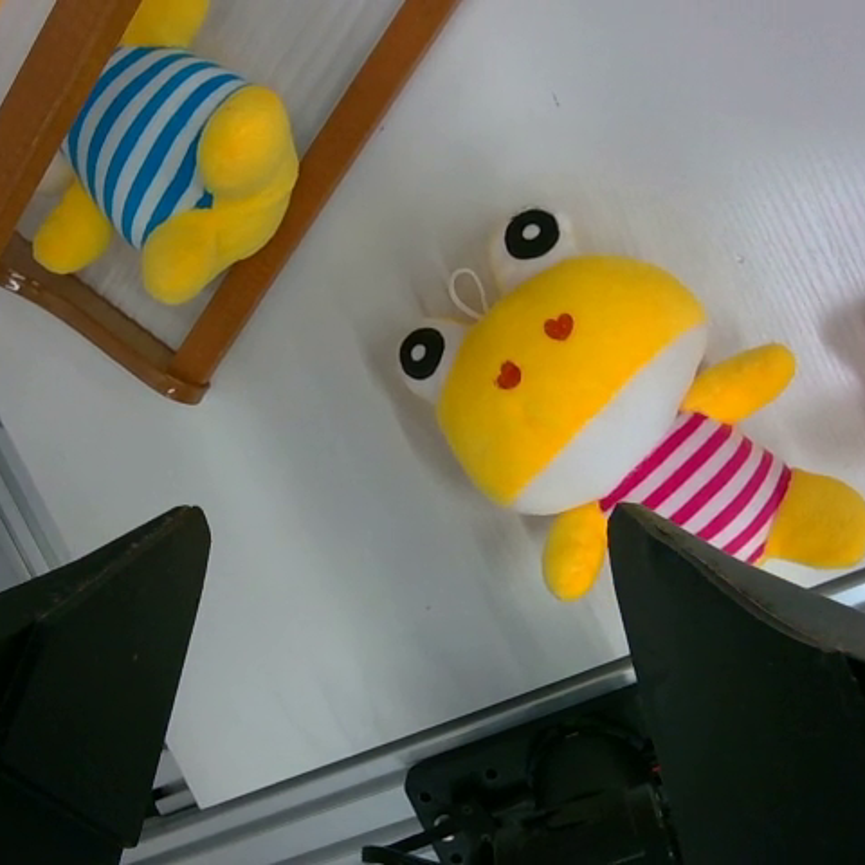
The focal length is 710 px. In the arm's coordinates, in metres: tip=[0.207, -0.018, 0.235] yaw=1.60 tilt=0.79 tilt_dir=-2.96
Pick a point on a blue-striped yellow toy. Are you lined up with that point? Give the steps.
Blue-striped yellow toy: at (166, 152)
Spot straight below the gripper: (465, 443)
Gap right in the image: about -0.113 m
Gap up in the image: about 0.118 m
Image right, in the arm's axes = (cos(yaw), sin(yaw)) = (cos(1.60), sin(1.60)) = (-0.029, 1.000)
Image up, in the arm's axes = (-sin(yaw), cos(yaw)) = (-1.000, -0.029)
Move = gap right * image right + gap up * image up = -0.113 * (-0.029, 1.000) + 0.118 * (-1.000, -0.029) = (-0.115, -0.116) m
Target = tip + move = (0.207, -0.018) + (-0.115, -0.116) = (0.092, -0.134) m
Length of the move = sqrt((-0.115)^2 + (-0.116)^2) = 0.163 m
Lined up (within 0.02 m)? 0.163 >= 0.02, so no
